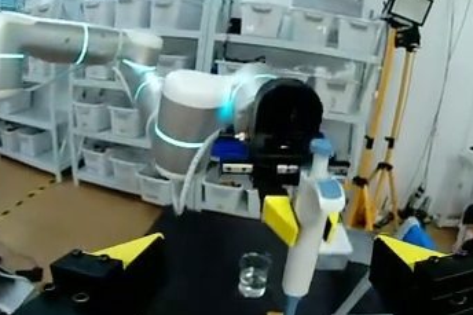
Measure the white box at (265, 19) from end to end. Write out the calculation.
Real span ≈ 25.1 cm
Edges: (242, 18), (281, 21)
Span in pixels = √((281 - 242)² + (21 - 18)²) = 39 px
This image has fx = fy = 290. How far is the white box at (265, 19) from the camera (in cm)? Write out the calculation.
Distance from the camera = focal length × real span / span in pixels = 290 × 25.1 / 39 = 186.6 cm
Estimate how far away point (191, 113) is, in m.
0.401
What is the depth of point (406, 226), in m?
0.429
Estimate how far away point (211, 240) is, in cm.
74.1
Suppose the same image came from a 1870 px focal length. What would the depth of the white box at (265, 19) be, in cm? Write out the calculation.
Distance from the camera = focal length × real span / span in pixels = 1870 × 25.1 / 39 = 1203.5 cm
